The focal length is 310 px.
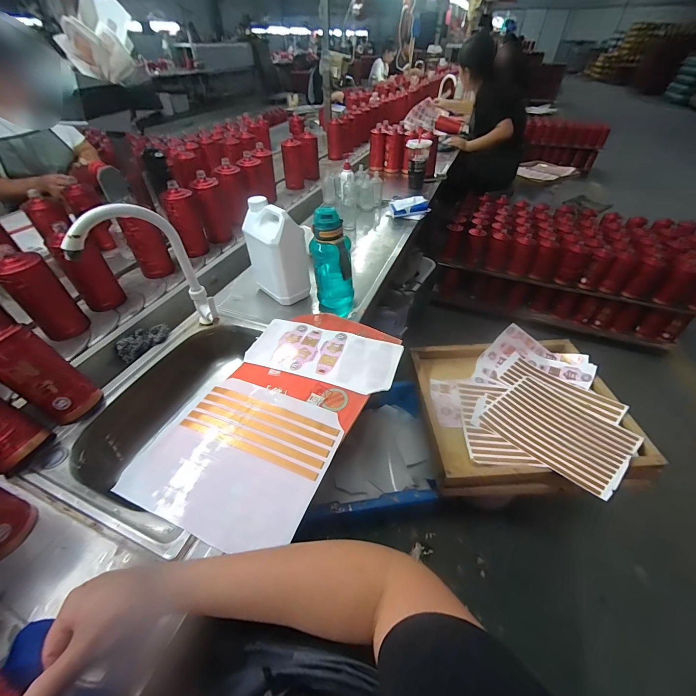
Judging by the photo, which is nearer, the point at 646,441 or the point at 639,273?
the point at 646,441

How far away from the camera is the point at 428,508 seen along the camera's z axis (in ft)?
3.44

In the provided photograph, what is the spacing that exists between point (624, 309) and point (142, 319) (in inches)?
79.48

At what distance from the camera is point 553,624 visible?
845 millimetres

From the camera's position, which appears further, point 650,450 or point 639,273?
point 639,273

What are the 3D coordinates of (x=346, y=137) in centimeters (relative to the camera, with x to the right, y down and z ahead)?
(-1.1, -132.3, 197.8)

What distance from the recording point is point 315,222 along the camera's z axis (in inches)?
27.13

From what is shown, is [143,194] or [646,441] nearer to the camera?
[646,441]

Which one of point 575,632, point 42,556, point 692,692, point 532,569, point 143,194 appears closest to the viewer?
point 42,556

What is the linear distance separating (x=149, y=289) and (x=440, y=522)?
116.9 cm

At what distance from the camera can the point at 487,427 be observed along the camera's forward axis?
0.79 m

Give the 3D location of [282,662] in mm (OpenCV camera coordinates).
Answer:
(-77, 372, 371)

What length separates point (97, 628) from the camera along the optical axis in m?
0.28

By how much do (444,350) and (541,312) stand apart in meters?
1.11

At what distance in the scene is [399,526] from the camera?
3.460ft

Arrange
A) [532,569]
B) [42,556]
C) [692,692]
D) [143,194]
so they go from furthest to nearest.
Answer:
[143,194] → [532,569] → [692,692] → [42,556]

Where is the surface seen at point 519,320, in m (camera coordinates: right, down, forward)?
(0.995, -0.161, 1.828)

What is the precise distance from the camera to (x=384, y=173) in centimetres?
178.7

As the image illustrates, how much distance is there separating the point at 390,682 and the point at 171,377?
0.69 m

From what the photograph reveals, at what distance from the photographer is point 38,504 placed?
48.3 cm

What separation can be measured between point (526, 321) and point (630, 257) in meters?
0.54

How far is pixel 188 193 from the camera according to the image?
0.96m

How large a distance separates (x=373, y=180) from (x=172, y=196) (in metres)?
0.77
